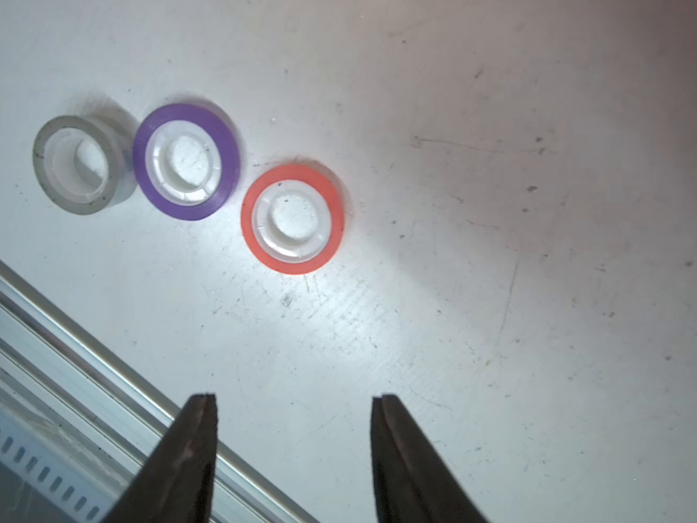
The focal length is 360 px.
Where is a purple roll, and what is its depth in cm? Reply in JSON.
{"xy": [185, 142], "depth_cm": 18.2}
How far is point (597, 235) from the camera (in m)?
0.16
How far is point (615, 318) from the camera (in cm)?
17.0
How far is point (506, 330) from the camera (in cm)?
18.0
